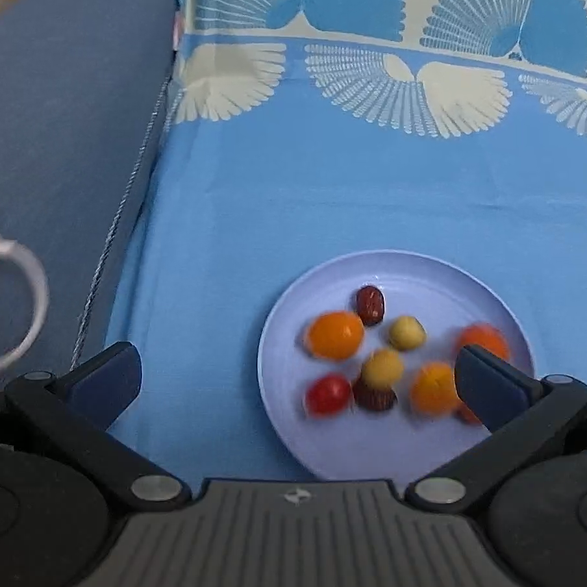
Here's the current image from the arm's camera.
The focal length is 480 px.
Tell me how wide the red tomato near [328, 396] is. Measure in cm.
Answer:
3.0
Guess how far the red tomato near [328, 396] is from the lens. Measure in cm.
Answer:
28.9
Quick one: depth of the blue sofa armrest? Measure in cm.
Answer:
30.2
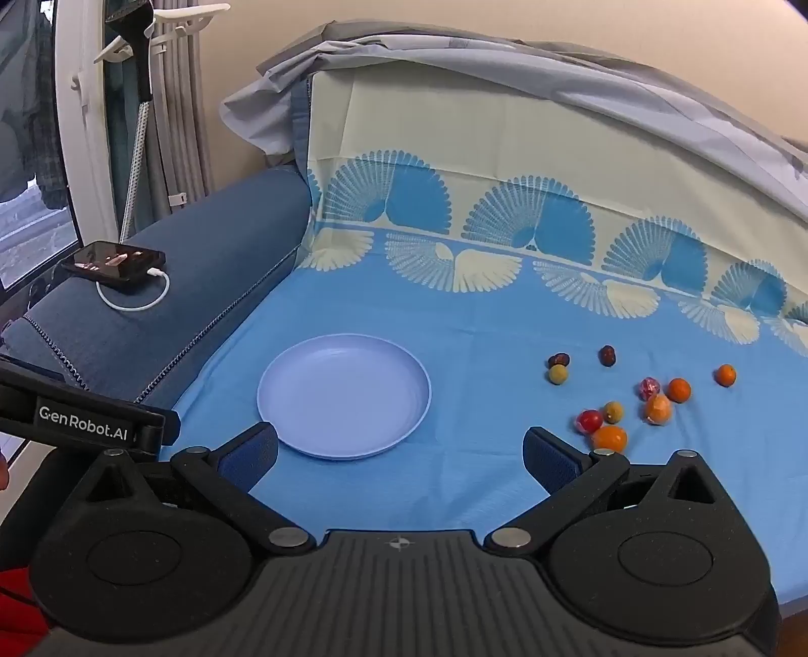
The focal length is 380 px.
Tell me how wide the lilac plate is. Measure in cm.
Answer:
19.8
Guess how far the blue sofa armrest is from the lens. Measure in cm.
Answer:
51.9
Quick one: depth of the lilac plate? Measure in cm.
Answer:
43.8
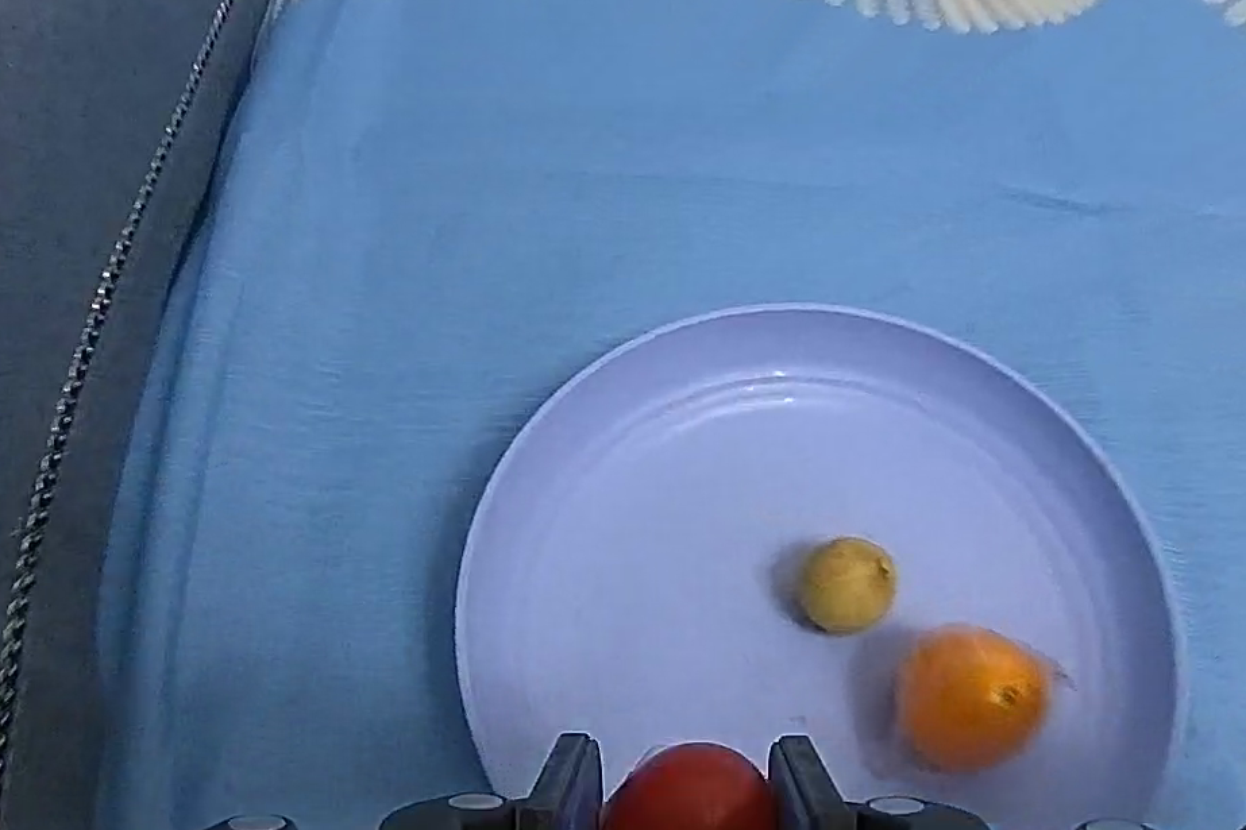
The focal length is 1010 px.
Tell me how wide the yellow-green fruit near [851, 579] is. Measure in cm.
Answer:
2.5
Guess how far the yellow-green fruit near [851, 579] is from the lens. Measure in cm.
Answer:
26.1
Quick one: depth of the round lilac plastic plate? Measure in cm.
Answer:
27.8
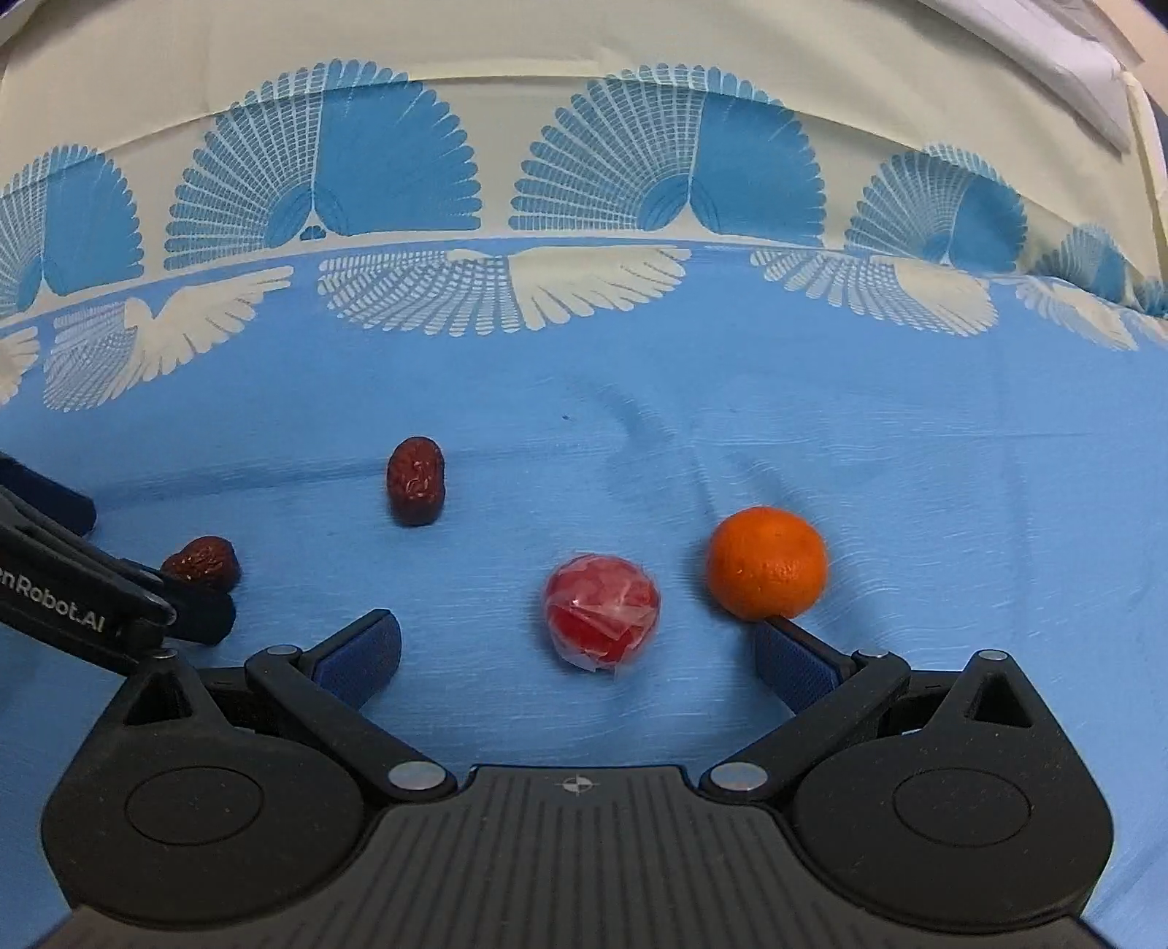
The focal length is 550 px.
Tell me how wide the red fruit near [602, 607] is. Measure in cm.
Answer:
3.0
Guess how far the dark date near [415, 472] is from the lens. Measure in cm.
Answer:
18.2
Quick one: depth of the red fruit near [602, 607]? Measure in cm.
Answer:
13.5
